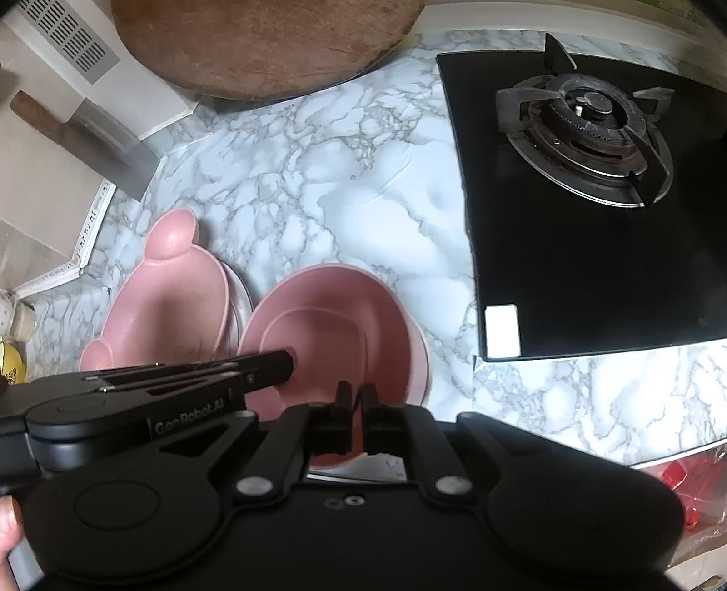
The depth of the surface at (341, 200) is 32.7 centimetres.
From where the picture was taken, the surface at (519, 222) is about 25.7 centimetres away.
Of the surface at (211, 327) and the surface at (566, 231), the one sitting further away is the surface at (211, 327).
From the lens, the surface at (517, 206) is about 26.1 centimetres away.
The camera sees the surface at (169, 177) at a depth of 45.5 centimetres.
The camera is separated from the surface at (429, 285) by 27.1 centimetres.
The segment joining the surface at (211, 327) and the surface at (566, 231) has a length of 32.8 centimetres.
